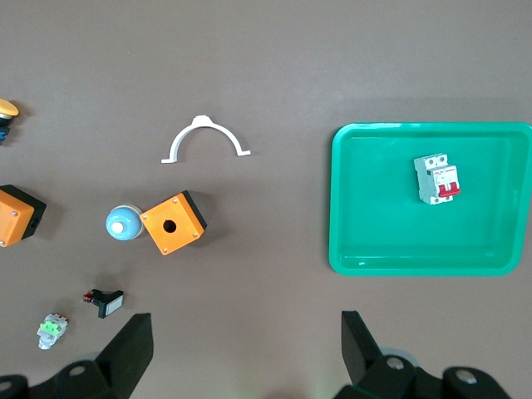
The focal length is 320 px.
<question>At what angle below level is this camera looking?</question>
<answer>79 degrees</answer>
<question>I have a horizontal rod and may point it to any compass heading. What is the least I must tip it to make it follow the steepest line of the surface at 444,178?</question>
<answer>9 degrees</answer>
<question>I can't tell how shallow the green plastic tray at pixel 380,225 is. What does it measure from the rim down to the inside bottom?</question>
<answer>0.03 meters</answer>
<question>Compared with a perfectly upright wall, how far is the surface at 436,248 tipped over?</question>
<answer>84 degrees</answer>
